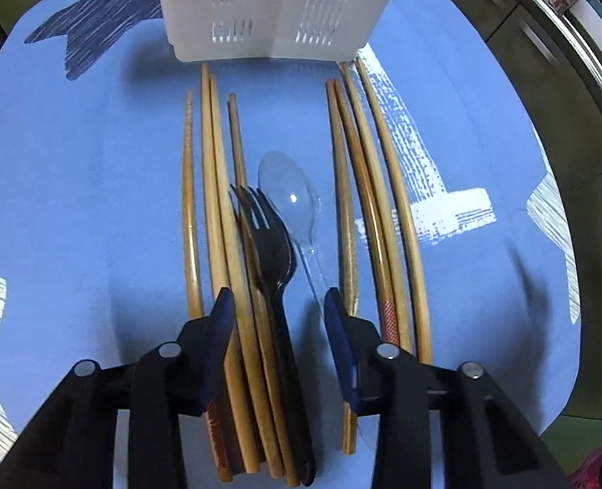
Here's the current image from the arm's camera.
**Question:** What depth does the camera see the spot at (373,159) at? No need to be exact.
**Answer:** The camera depth at the spot at (373,159) is 16 centimetres.

**Question:** What's the depth of the spot at (137,51) in this frame? No need to be exact.
**Answer:** Seen from the camera, the spot at (137,51) lies at a depth of 15 centimetres.

**Question:** Guess how far the spot at (200,177) is from the lens. No need to be exact.
**Answer:** Seen from the camera, the spot at (200,177) lies at a depth of 14 centimetres.

**Question:** Depth to the spot at (81,271), please. No need to be exact.
**Answer:** Judging by eye, the spot at (81,271) is 12 centimetres from the camera.

**Question:** What distance is the spot at (290,57) from the camera at? No need to be exact.
**Answer:** The spot at (290,57) lies at roughly 17 centimetres from the camera.

